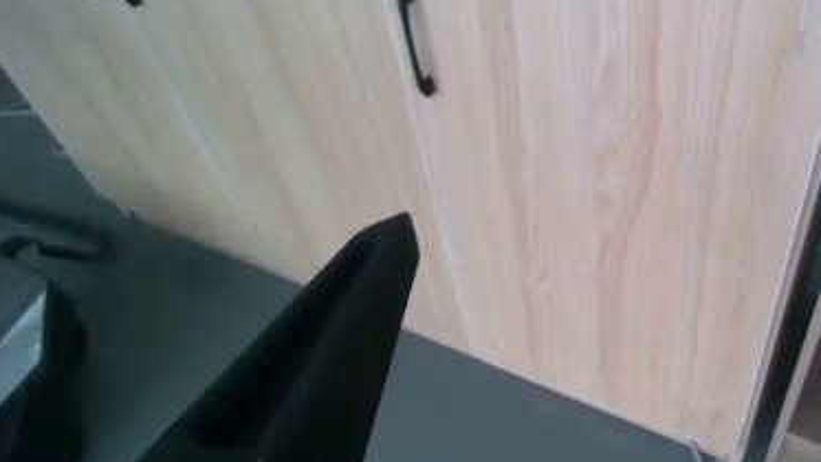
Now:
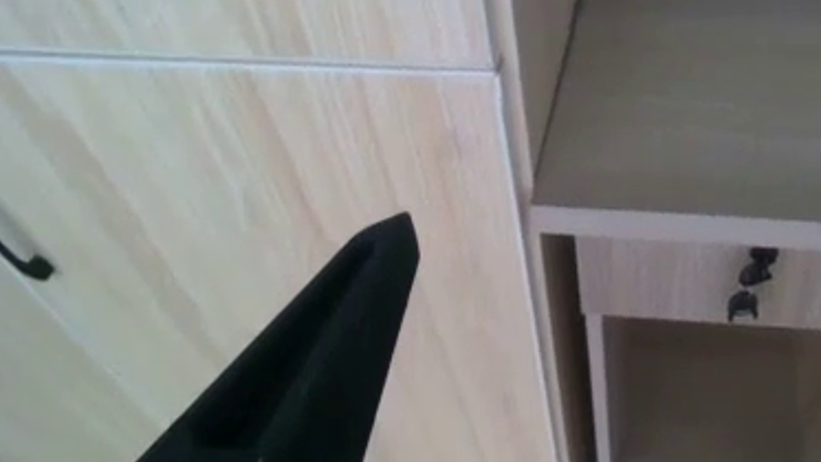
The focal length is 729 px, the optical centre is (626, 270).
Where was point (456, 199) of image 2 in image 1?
[779, 92]
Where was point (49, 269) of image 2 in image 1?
[433, 89]
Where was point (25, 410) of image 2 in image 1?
[350, 212]
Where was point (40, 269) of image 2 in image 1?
[428, 87]
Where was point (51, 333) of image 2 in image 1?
[403, 147]
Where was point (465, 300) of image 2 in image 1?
[745, 190]
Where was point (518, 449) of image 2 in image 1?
[727, 353]
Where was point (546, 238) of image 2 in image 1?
out of view
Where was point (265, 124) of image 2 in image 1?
out of view
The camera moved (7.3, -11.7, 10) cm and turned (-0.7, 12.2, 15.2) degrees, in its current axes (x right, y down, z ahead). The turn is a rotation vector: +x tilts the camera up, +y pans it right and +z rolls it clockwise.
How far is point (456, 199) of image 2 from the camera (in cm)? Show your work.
In image 1: (779, 92)
Lens distortion: small
Without the rotation = (779, 92) rotated by (0.7, -12.2, -15.2) degrees = (571, 72)
Disparity in y = 72 − 199 = -127 px
Pixels from centre = 72 − 270 = -198 px
Depth = (focal length × move down − pixels from centre × move ahead) ÷ disparity = (729 × (-11.7) − (-198) × 10) ÷ (-127) = (-8529.3 − (-1980)) ÷ (-127) = -6549.3 ÷ (-127) = 51.6 cm
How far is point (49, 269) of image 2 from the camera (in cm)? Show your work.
In image 1: (433, 89)
Lens distortion: small
Without the rotation = (433, 89) rotated by (0.7, -12.2, -15.2) degrees = (207, 147)
Disparity in x = 207 − 49 = 158 px
Pixels from centre = 207 − 626 = -419 px
Depth = (focal length × move right − pixels from centre × move ahead) ÷ disparity = (729 × 7.3 − (-419) × 10) ÷ 158 = (5321.7 − (-4190)) ÷ 158 = 9511.7 ÷ 158 = 60.2 cm
